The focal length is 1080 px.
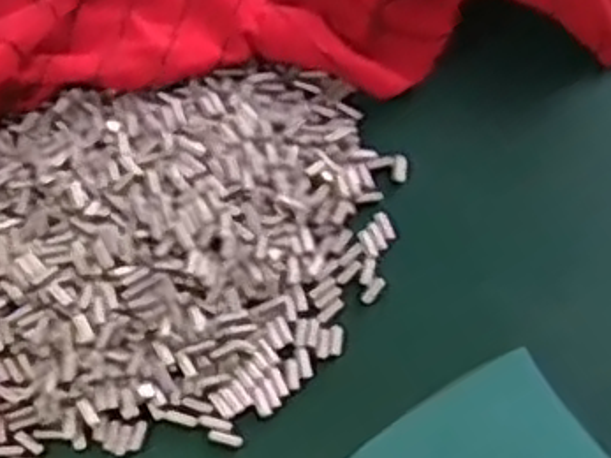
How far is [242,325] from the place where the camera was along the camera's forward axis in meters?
0.467

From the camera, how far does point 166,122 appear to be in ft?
1.625

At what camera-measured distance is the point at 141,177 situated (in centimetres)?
47.9

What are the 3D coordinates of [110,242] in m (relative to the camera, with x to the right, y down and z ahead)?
(-0.086, 0.006, 0.468)

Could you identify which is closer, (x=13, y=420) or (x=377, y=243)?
(x=13, y=420)

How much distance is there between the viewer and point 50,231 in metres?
0.472

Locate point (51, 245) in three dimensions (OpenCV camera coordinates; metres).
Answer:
(-0.112, 0.007, 0.469)

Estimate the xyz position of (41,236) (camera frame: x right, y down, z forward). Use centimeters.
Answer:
(-11.7, 0.4, 47.1)

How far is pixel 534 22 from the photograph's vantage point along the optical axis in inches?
21.51

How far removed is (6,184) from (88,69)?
0.215 ft

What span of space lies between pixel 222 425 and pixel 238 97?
15.3 cm

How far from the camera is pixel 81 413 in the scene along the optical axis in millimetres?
449

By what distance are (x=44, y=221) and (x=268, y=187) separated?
0.333ft

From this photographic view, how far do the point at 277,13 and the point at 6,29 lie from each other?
12.8cm

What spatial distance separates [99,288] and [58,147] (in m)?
0.075

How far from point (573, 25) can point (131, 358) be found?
26.8cm

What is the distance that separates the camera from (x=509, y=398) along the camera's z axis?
18.22 inches

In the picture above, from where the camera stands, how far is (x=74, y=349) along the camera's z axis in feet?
1.493

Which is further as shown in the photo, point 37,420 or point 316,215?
point 316,215

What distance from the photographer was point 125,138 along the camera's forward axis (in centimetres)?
49.1
